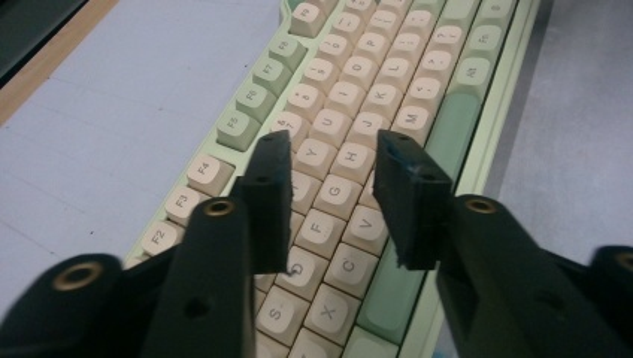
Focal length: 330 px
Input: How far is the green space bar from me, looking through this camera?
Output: 0.149 m
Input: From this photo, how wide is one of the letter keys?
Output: 0.016 m
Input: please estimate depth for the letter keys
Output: 0.147 m
